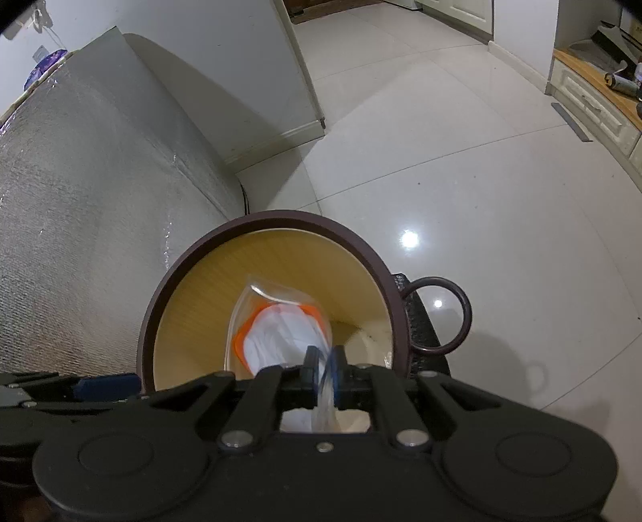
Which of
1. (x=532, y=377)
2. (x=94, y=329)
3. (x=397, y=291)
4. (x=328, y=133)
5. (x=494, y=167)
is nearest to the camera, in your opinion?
(x=397, y=291)

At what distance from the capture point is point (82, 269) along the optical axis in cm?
27.8

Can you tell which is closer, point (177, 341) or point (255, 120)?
point (177, 341)

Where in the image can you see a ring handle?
(439,317)

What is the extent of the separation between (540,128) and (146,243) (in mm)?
1296

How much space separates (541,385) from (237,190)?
3.506ft

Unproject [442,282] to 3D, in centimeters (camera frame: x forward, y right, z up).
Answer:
(22.1, 8.9, -0.3)

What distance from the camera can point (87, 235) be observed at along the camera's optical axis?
0.298 m

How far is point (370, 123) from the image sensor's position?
3.297 ft

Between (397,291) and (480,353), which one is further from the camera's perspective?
(480,353)

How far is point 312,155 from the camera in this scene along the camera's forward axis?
3.297 ft

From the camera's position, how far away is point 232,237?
277 mm

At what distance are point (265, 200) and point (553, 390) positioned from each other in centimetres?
102.4

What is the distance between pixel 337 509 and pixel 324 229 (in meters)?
0.231

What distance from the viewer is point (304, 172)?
98.0cm

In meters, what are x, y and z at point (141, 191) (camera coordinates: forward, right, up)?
(0.444, -0.335, 0.155)

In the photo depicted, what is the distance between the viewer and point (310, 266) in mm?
320

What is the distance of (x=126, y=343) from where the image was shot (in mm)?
320
